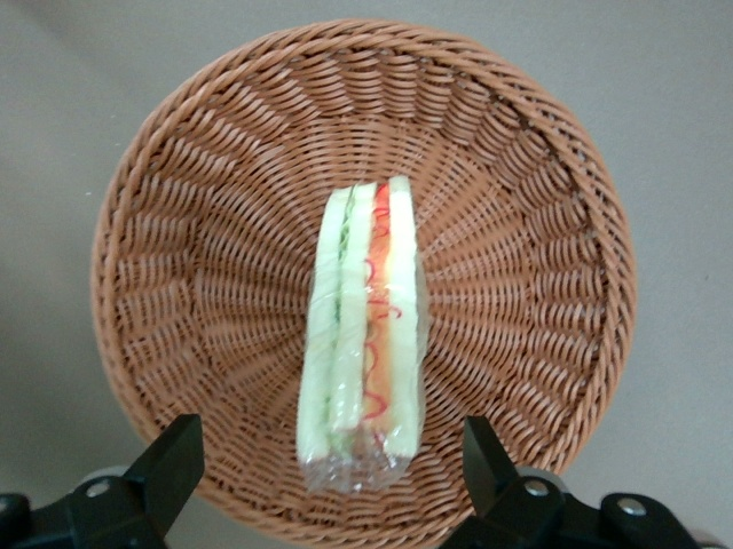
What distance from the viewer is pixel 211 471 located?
0.264 metres

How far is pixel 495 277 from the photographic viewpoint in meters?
0.270

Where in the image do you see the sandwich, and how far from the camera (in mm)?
[361,320], 195 mm

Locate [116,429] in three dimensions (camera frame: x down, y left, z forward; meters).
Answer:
(0.107, 0.182, 0.316)

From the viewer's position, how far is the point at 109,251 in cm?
24.2

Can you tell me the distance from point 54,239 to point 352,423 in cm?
25.3

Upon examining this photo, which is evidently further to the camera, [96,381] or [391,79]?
[96,381]

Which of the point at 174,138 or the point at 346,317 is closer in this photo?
the point at 346,317

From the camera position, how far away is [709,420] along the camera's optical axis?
29.5 cm

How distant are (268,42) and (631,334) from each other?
23.7cm

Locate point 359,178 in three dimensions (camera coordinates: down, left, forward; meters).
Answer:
(-0.061, 0.006, 0.265)

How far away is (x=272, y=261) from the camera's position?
277mm

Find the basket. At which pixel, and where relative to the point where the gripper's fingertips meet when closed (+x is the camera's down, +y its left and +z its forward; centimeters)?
(206, 229), offset (-8.5, 9.1, 11.8)

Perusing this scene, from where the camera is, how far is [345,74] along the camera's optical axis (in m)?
0.236

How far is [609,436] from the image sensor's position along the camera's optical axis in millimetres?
300

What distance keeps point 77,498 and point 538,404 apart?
0.232m

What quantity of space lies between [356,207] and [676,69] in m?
0.209

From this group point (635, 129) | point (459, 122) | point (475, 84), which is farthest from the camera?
point (635, 129)

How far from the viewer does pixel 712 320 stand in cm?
28.5
